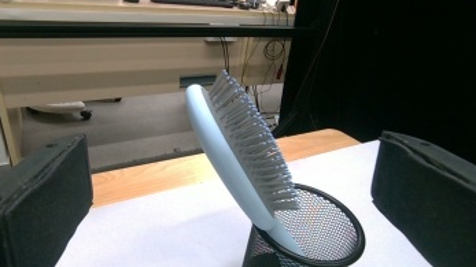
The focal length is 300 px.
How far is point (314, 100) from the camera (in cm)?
148.6
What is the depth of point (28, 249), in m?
0.06
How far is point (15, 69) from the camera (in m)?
1.18
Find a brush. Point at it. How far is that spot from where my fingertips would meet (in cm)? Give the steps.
Where the fingertips would meet: at (226, 145), depth ≈ 11.4 cm
Brush: at (229, 125), depth ≈ 17.8 cm
Forward = object depth - fingertip depth = 17.8 - 11.4 = 6.4 cm
Right of the fingertips ≈ 0.8 cm
Down from the fingertips ≈ -0.8 cm
Distance = √(forward² + right² + down²) = √(6.4² + 0.8² + (-0.8)²) = 6.5 cm
